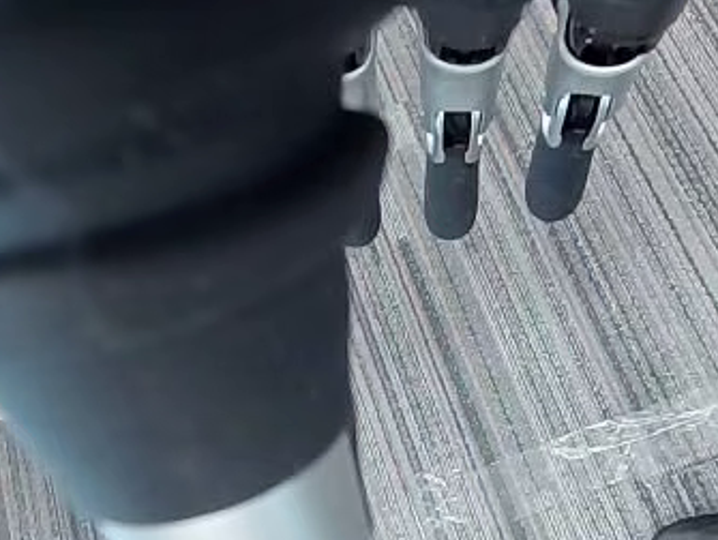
**Question:** So which is further, the spot at (556, 129) or the spot at (695, 421)?
**Answer:** the spot at (695, 421)

**Question:** The spot at (659, 517) or the spot at (515, 303): which one is nearer the camera?
**Answer:** the spot at (659, 517)

**Question:** does the spot at (616, 313) sit further than 30 cm away from the lens
**Answer:** yes

**Question:** Is the spot at (517, 294) less than 120 cm from the camera?
**Answer:** yes

